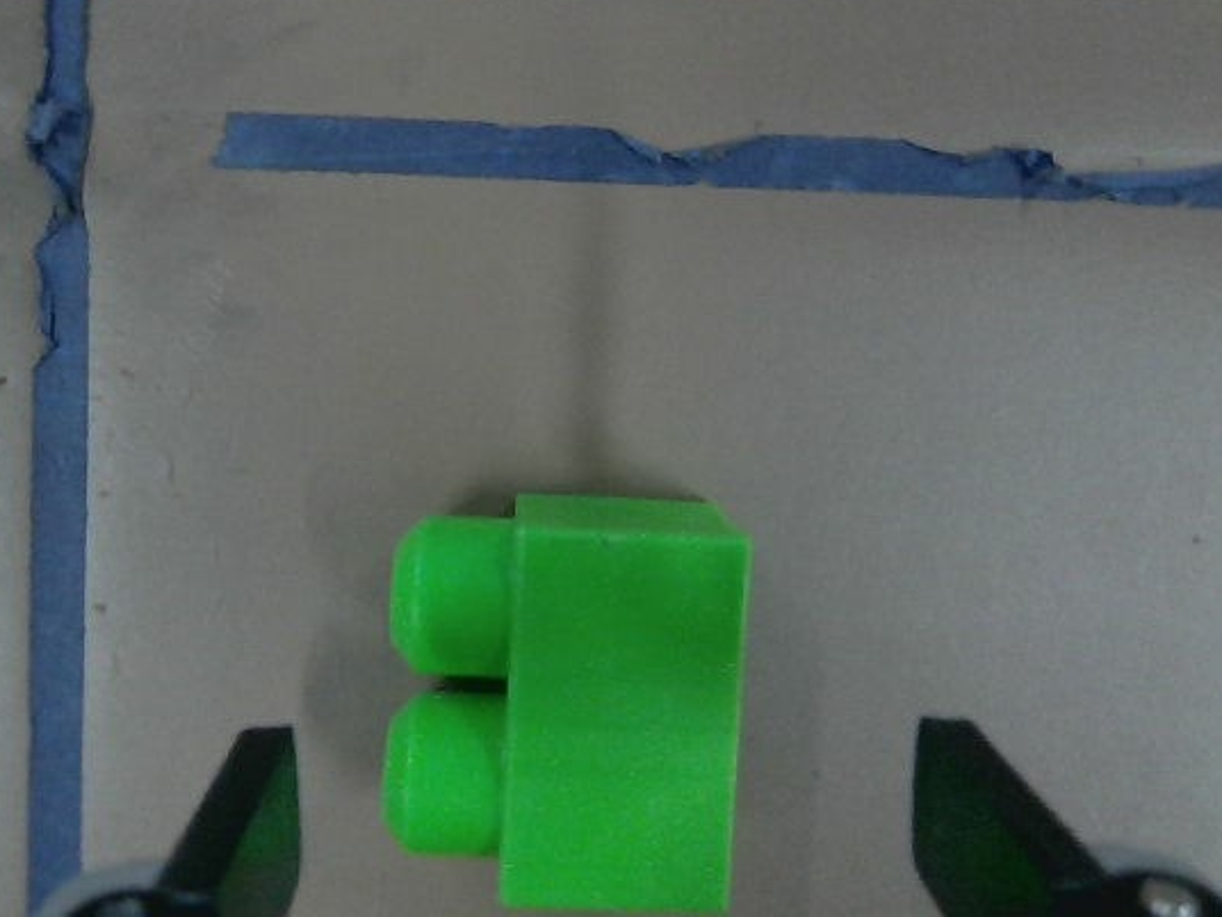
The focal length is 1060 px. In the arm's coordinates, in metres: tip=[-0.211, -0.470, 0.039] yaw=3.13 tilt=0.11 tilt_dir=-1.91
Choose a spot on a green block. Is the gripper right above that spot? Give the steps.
Green block: pixel (587, 774)
Where the gripper would land: (595, 735)
Offset right in the image ≈ -0.002 m
Offset up in the image ≈ -0.006 m
Image right, in the arm's axes = (cos(yaw), sin(yaw)) = (cos(3.13), sin(3.13)) = (-1.000, 0.012)
Image up, in the arm's axes = (-sin(yaw), cos(yaw)) = (-0.012, -1.000)
Move = offset right · image right + offset up · image up = -0.002 · (-1.000, 0.012) + (-0.006) · (-0.012, -1.000) = (0.002, 0.006) m
Target = tip + move = (-0.211, -0.470) + (0.002, 0.006) = (-0.209, -0.464) m
Distance to move = √(0.002² + 0.006²) = 0.006 m
Lined up (within 0.02 m)? 0.006 < 0.02, so yes
